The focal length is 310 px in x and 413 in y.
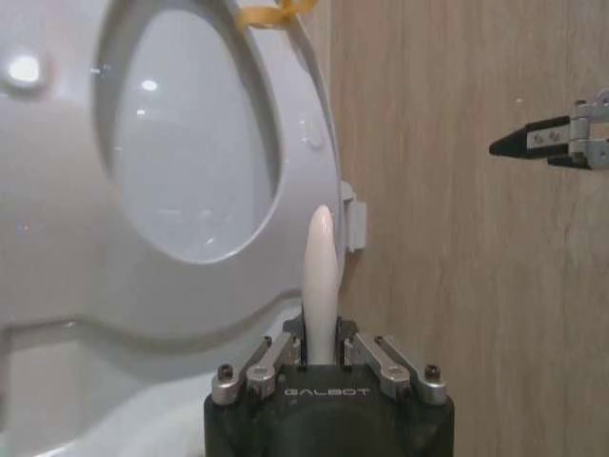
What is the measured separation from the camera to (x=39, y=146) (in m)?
0.238

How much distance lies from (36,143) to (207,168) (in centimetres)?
18.8

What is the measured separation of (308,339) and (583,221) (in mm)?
492

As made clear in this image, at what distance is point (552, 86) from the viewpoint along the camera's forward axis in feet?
1.583

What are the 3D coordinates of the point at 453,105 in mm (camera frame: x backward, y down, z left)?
(-617, -192, -299)

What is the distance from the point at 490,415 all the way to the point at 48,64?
705 millimetres

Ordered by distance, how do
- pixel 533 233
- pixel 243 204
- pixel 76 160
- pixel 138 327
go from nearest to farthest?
pixel 76 160, pixel 138 327, pixel 243 204, pixel 533 233

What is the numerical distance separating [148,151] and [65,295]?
153mm

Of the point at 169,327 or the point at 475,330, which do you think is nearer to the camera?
the point at 169,327

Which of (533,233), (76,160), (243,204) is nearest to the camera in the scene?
(76,160)

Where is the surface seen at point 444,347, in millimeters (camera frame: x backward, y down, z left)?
(-614, 173, -280)

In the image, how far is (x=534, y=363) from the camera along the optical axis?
0.489 meters

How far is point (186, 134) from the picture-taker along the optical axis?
1.306 ft

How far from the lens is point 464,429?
57.6 centimetres

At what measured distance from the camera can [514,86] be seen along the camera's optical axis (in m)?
0.527

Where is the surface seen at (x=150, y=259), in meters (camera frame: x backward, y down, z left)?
(-0.300, 0.020, 0.150)

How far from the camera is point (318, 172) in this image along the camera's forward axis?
411 millimetres

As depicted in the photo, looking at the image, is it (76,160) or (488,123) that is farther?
(488,123)

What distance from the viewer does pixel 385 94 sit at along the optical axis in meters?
0.764

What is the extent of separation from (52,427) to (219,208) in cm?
23.1

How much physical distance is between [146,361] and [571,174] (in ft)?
2.005

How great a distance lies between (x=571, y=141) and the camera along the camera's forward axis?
8.75 inches

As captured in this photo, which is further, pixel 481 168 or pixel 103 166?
pixel 481 168
